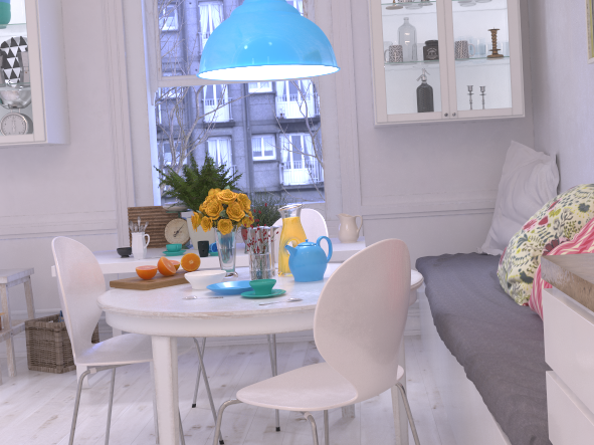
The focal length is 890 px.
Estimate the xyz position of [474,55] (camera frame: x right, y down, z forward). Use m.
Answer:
(0.97, -0.91, 4.78)

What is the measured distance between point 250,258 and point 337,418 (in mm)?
885

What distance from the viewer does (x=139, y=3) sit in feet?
17.5

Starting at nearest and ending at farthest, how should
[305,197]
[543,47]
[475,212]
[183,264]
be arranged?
[183,264], [543,47], [475,212], [305,197]

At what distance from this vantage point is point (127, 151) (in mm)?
5348

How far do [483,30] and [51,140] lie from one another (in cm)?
246

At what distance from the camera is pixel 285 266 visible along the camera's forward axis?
335 centimetres

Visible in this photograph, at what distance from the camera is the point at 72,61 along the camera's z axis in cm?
533

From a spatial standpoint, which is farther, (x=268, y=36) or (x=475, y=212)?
(x=475, y=212)

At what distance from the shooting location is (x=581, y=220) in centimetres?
316

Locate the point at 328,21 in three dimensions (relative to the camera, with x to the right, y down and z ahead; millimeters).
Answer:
(185, -1191, 5246)

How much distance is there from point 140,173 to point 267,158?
3.34m

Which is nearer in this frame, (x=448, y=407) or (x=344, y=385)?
(x=344, y=385)

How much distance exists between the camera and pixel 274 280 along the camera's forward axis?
288 cm

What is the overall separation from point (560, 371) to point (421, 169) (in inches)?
145

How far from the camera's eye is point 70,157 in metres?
5.37

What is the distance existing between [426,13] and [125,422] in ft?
8.57

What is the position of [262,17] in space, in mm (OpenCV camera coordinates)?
(-127, -765, 3319)

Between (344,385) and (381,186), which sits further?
(381,186)

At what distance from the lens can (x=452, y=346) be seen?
9.38ft

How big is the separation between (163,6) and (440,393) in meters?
2.95

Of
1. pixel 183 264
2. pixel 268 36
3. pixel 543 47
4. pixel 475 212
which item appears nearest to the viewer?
pixel 268 36

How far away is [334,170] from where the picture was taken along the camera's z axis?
5306 mm
